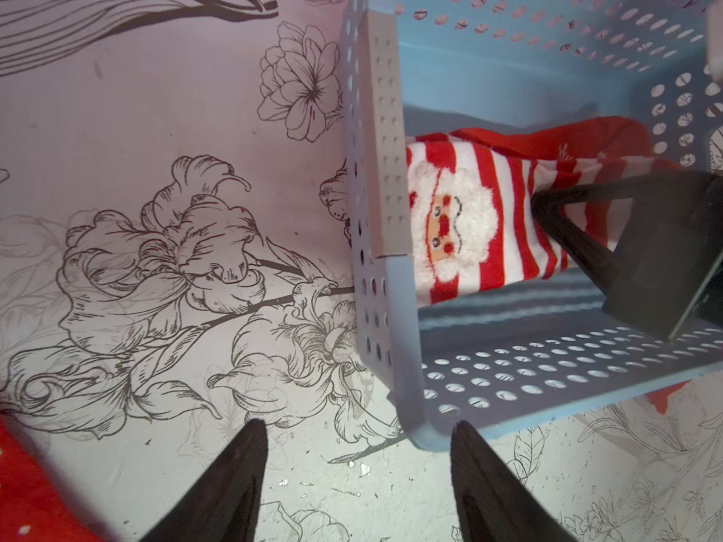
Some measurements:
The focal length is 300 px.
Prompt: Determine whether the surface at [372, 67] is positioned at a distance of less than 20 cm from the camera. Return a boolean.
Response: true

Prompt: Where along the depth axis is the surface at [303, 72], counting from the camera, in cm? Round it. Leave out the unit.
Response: 18

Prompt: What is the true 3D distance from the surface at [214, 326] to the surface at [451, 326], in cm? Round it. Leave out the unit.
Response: 14

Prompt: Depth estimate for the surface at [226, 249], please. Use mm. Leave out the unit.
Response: 162

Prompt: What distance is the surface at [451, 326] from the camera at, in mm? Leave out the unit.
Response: 204

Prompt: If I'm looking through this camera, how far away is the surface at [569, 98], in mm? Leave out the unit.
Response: 241

